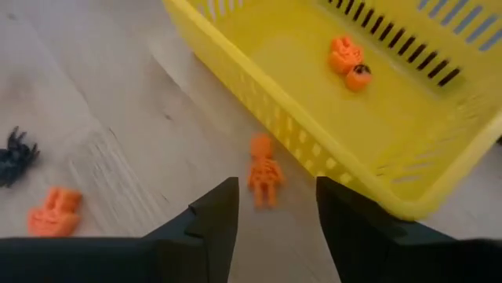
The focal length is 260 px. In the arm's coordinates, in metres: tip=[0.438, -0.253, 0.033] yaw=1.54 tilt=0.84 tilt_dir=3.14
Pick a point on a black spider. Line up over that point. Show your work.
Black spider: pixel (16, 154)
Spot straight below the gripper: (275, 200)
Error right in the image ≈ -0.135 m
Error up in the image ≈ 0.021 m
Image right, in the arm's axes = (cos(yaw), sin(yaw)) = (cos(1.54), sin(1.54)) = (0.031, 1.000)
Image up, in the arm's axes = (-sin(yaw), cos(yaw)) = (-1.000, 0.031)
Move = error right * image right + error up * image up = -0.135 * (0.031, 1.000) + 0.021 * (-1.000, 0.031) = (-0.025, -0.134) m
Target = tip + move = (0.438, -0.253) + (-0.025, -0.134) = (0.413, -0.387) m
Length of the move = sqrt((-0.025)^2 + (-0.134)^2) = 0.136 m
Lined up already (within 0.02 m)? 0.136 >= 0.02, so no
